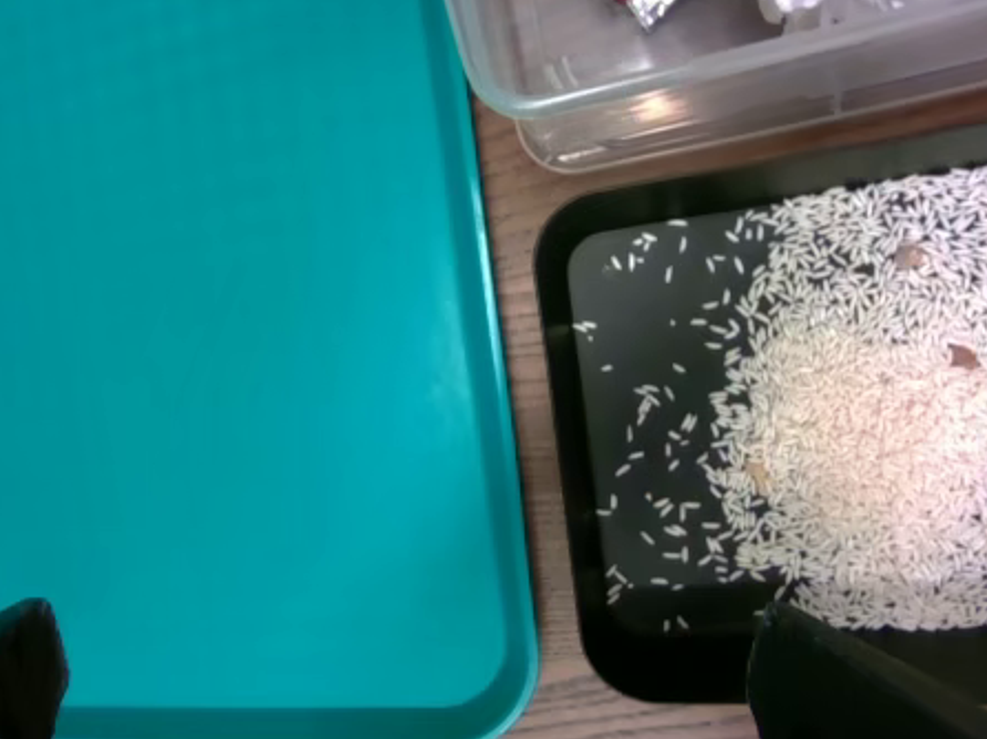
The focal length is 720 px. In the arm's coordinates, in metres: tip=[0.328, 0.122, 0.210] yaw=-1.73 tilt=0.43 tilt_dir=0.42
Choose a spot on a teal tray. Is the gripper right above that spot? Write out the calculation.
Teal tray: pixel (180, 149)
Where the gripper would land: (529, 427)
Gap right in the picture ≈ -0.166 m
Gap up in the picture ≈ 0.125 m
Picture right, in the arm's axes = (cos(yaw), sin(yaw)) = (cos(-1.73), sin(-1.73)) = (-0.159, -0.987)
Picture up, in the arm's axes = (-sin(yaw), cos(yaw)) = (0.987, -0.159)
Move = gap right * picture right + gap up * picture up = -0.166 * (-0.159, -0.987) + 0.125 * (0.987, -0.159) = (0.150, 0.144) m
Goal = tip + move = (0.328, 0.122) + (0.150, 0.144) = (0.478, 0.266) m
Distance to move = sqrt(0.150^2 + 0.144^2) = 0.208 m
Lined up (within 0.02 m)? 0.208 >= 0.02, so no
